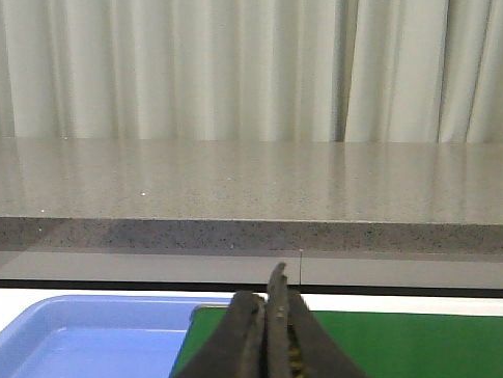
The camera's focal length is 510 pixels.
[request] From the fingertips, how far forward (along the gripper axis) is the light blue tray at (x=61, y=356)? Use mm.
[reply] approx. 301 millimeters
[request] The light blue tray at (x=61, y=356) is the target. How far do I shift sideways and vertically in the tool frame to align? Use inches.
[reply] 7.3 inches left, then 8.7 inches down
